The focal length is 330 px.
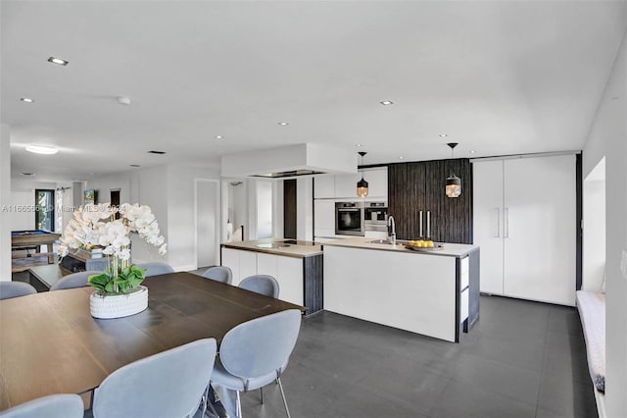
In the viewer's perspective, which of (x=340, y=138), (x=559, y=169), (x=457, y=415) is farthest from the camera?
(x=559, y=169)

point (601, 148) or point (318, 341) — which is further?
point (318, 341)

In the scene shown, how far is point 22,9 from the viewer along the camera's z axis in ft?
4.53

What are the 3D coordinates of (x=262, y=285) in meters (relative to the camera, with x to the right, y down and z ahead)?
(-0.41, 0.61, 2.68)

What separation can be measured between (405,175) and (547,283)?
273 cm

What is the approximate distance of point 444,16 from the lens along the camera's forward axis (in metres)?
1.42

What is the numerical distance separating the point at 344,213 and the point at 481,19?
525 centimetres

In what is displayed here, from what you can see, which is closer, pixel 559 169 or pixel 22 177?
pixel 559 169

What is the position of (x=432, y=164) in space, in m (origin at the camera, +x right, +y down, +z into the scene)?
(2.10, -0.79, 5.88)

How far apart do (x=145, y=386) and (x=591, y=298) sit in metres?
4.75

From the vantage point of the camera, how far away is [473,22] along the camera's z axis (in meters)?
1.48

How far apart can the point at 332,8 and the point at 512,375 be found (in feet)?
10.0

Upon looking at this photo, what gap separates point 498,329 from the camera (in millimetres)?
3852

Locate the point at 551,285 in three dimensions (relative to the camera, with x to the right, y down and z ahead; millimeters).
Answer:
(3437, 1098, 4820)

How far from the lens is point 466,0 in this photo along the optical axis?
1314 millimetres

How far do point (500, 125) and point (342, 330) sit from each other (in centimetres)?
272

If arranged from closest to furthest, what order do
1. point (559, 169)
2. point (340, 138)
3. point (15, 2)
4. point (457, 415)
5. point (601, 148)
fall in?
point (15, 2) → point (457, 415) → point (601, 148) → point (340, 138) → point (559, 169)

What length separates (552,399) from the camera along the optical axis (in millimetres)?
2438

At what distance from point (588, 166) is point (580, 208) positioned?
1218 millimetres

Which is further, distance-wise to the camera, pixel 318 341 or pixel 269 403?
pixel 318 341

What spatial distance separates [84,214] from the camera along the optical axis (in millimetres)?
2008

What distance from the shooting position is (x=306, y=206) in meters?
7.06

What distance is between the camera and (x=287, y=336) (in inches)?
71.9
